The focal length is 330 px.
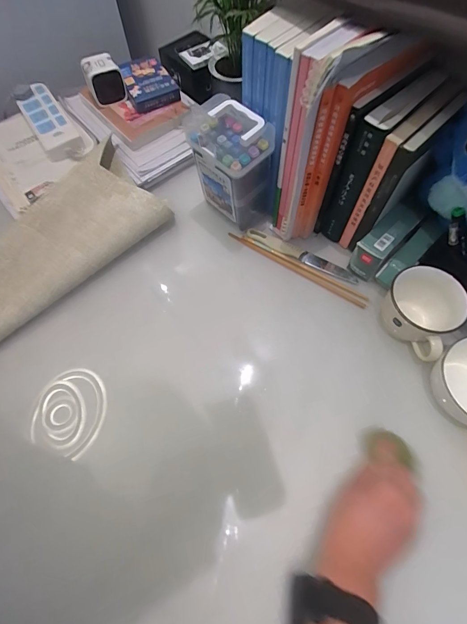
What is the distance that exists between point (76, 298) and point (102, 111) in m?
0.411

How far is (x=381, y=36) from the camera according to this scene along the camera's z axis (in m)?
0.335

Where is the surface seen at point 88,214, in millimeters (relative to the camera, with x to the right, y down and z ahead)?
(-249, -168, 559)

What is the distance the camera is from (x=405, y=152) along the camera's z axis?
38.8 cm

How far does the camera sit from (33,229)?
0.556 metres

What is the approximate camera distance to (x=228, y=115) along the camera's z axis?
0.480 meters

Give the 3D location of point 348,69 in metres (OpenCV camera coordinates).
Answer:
(0.125, -0.263, 0.357)

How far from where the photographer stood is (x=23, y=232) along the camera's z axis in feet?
1.821

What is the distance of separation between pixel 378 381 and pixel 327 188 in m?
0.304

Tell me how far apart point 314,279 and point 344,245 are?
0.082 metres

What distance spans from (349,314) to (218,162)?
0.309 metres

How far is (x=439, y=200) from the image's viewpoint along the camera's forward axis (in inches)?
17.82

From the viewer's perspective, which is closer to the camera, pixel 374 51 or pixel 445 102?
pixel 374 51

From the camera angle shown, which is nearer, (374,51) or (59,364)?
(374,51)

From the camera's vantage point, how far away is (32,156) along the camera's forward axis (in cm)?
66.9

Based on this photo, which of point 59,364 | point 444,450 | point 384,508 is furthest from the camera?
point 59,364

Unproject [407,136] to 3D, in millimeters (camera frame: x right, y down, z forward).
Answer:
(205, -208, 389)

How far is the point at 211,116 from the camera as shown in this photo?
0.471m

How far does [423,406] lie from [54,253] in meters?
0.622

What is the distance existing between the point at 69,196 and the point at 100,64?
0.936 ft

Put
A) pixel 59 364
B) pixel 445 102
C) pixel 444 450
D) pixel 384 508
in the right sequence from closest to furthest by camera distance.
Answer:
pixel 384 508 → pixel 445 102 → pixel 444 450 → pixel 59 364

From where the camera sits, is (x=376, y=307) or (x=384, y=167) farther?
(x=376, y=307)

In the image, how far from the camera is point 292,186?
494 millimetres
